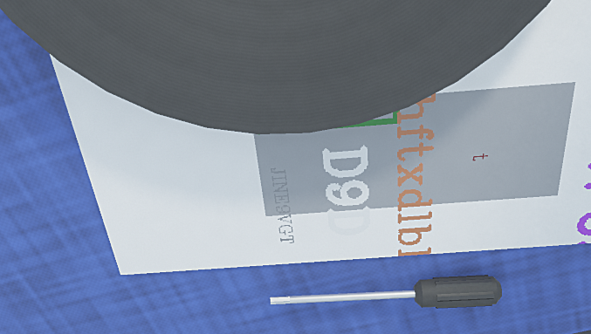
The surface at (304, 76) and the screwdriver seen at (422, 293) sit about 0.132 meters from each other.
Of the screwdriver seen at (422, 293) and the surface at (394, 117), the one farther from the camera is the screwdriver seen at (422, 293).
In this image, the depth of the surface at (378, 180) is roughly 0.289 meters.
The distance between the lens and the surface at (484, 255) is 0.315 meters.
Between the surface at (484, 255) and the surface at (378, 180), the distance is 0.073 meters.
From the camera's viewpoint, the closer of the surface at (304, 76) and the surface at (205, 222) is the surface at (304, 76).
Of the surface at (400, 23) and the surface at (546, 145), the camera is farther from the surface at (546, 145).
As the crow flies, the surface at (546, 145) to the surface at (394, 117) is 0.069 meters.
